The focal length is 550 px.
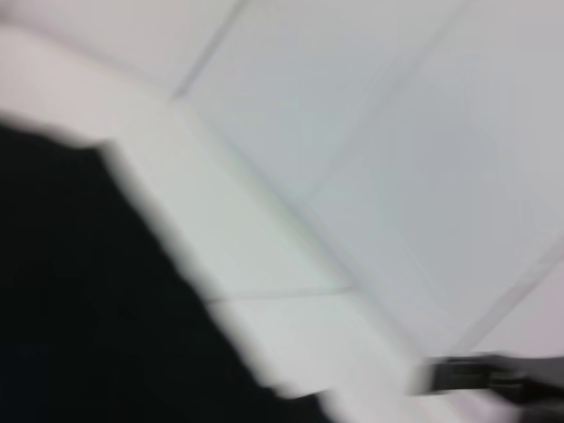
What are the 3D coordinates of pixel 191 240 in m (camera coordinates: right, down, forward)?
(-0.102, 0.033, 0.625)

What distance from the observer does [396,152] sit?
91.6 cm

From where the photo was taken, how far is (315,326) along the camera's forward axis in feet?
2.164

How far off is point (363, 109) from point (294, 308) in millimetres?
430

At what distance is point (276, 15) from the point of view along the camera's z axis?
1051mm

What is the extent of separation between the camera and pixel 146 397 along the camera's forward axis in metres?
0.392

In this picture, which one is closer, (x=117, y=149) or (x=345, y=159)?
(x=117, y=149)

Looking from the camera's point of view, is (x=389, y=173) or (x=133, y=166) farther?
(x=389, y=173)

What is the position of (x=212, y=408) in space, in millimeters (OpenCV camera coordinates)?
(-53, 152, 426)

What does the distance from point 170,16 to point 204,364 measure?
724mm

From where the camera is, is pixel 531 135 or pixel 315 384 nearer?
pixel 315 384

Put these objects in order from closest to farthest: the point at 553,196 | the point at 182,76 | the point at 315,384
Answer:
the point at 315,384, the point at 553,196, the point at 182,76

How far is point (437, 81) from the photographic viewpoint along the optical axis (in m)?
0.884

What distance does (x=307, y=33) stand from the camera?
1016 millimetres

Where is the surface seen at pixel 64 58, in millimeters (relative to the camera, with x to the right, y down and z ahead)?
(-319, -224, 818)

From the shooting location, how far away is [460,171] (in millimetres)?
859

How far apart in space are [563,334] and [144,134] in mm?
647

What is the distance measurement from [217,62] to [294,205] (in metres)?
0.343

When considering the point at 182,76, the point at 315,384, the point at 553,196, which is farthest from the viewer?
the point at 182,76

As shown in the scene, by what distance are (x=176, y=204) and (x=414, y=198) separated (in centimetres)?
40.8

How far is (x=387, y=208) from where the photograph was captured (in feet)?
3.011

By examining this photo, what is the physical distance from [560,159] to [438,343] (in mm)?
321

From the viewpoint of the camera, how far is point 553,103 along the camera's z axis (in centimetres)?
79.3
